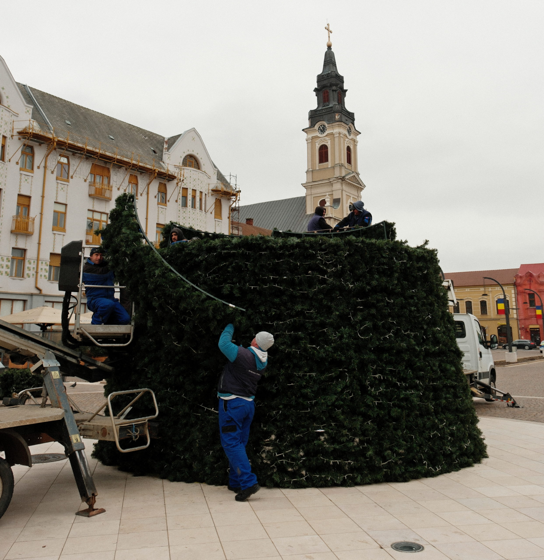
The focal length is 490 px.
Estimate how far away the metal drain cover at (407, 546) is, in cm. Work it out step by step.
Opposite edges: (390, 545), (424, 548)
Physical size ≈ 29.9 cm
Size in the image = √((424 − 390)² + (548 − 545)²) = 34 px
Depth = focal length × physical size ÷ size in the image = 490 × 29.9 ÷ 34 = 430.9 cm
